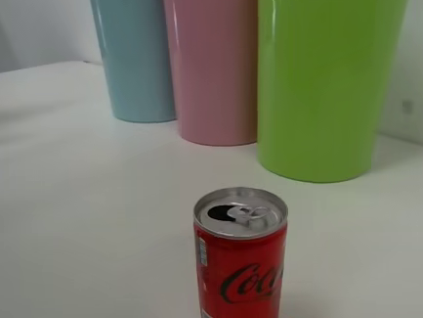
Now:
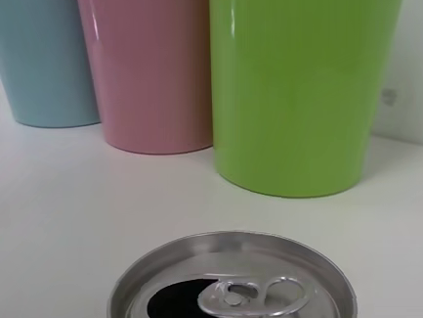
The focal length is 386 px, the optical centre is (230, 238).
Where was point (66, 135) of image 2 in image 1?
[151, 128]
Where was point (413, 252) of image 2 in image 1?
[388, 223]
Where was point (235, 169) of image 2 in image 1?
[271, 159]
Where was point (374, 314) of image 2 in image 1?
[344, 256]
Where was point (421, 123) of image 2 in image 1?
out of view
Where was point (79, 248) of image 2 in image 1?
[160, 204]
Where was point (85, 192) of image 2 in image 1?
[164, 170]
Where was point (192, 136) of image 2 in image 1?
[244, 133]
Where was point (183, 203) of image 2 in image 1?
[231, 181]
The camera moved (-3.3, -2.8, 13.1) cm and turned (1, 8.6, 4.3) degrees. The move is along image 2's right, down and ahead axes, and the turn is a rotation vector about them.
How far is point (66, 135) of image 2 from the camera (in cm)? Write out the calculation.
In image 1: (151, 128)
Lens distortion: small
With the camera's turn undone = (151, 128) rotated by (-1, -8.6, -4.3) degrees = (81, 139)
Shift in x = 81 - 66 = 15 px
Pixels from centre = 81 - 230 = -149 px
Depth = (focal length * move right - pixels from centre * move ahead) / shift = (386 * (-3.3) - (-149) * 13.1) / 15 = (-1273.8 - (-1951.9)) / 15 = 678.1 / 15 = 45.2 cm
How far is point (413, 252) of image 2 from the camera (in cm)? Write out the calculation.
In image 1: (388, 223)
Lens distortion: small
With the camera's turn undone = (388, 223) rotated by (-1, -8.6, -4.3) degrees = (323, 221)
Shift in x = 323 - 413 = -90 px
Pixels from centre = 323 - 230 = 93 px
Depth = (focal length * move right - pixels from centre * move ahead) / shift = (386 * (-3.3) - 93 * 13.1) / (-90) = (-1273.8 - 1218.3) / (-90) = -2492.1 / (-90) = 27.7 cm
